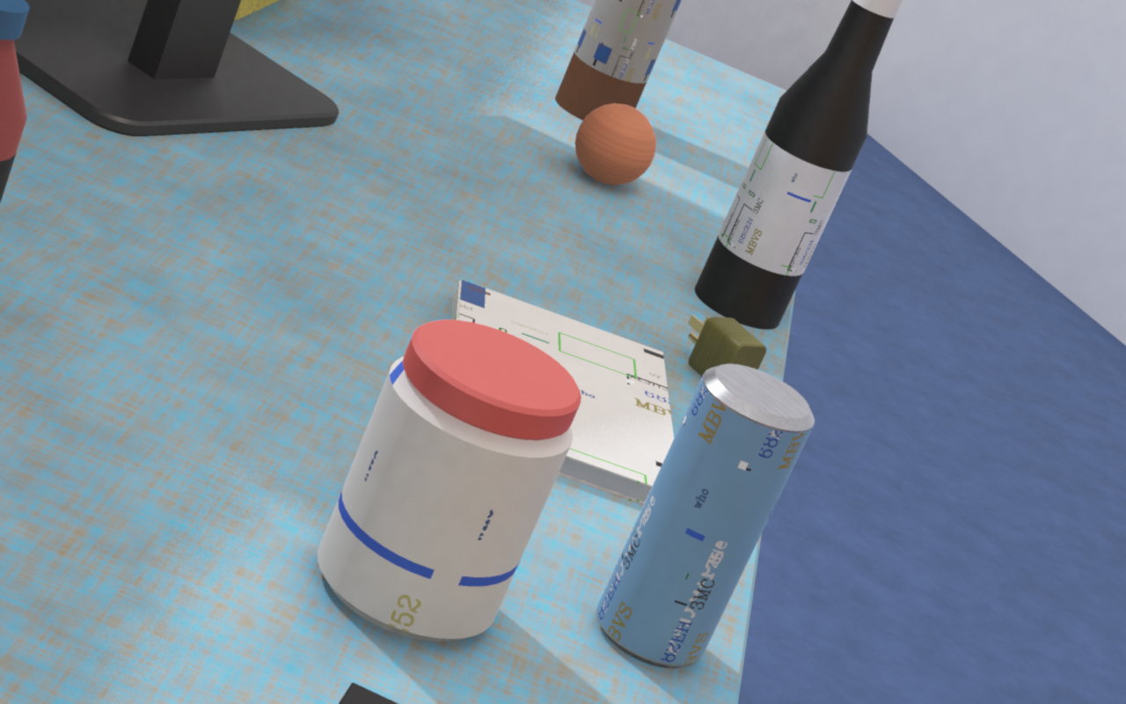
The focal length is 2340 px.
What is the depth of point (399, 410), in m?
0.966
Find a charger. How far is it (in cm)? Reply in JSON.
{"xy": [723, 344], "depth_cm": 137.4}
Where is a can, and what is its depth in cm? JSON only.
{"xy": [704, 515], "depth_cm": 102.2}
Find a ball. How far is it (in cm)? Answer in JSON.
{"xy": [615, 143], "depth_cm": 161.3}
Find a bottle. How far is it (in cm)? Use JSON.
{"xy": [797, 175], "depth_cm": 146.0}
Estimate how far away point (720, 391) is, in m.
1.012
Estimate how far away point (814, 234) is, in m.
1.485
